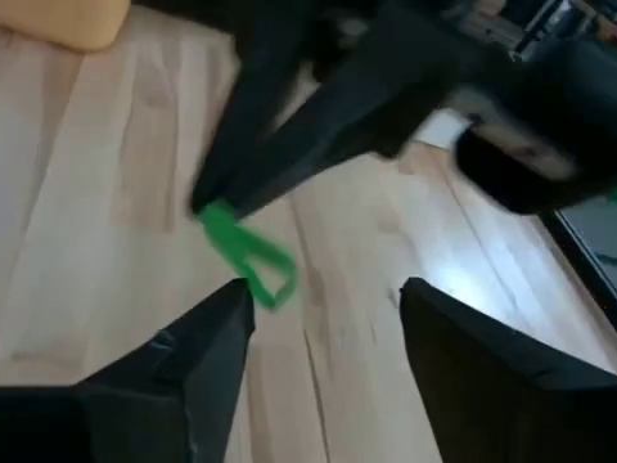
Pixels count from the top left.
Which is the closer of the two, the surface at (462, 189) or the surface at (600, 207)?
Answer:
the surface at (462, 189)
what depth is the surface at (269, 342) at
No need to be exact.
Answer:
10 in
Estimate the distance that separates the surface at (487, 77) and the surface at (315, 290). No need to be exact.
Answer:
8 in
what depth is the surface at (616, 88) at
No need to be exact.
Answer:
4 in
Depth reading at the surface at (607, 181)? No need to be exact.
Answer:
5 in
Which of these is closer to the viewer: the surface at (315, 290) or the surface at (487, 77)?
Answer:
the surface at (487, 77)
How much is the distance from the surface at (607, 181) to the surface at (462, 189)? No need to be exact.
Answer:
15 in
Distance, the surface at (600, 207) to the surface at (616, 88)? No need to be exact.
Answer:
136 in
